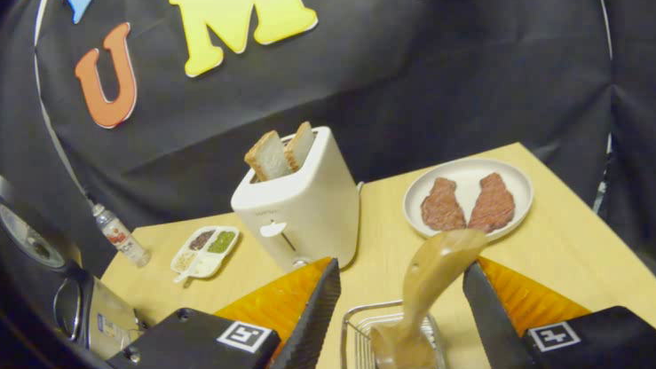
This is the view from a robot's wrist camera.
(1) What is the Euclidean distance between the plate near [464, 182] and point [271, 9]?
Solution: 58.7 centimetres
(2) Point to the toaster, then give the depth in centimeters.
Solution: [301, 203], 33.8 centimetres
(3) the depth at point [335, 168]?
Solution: 43.9 centimetres
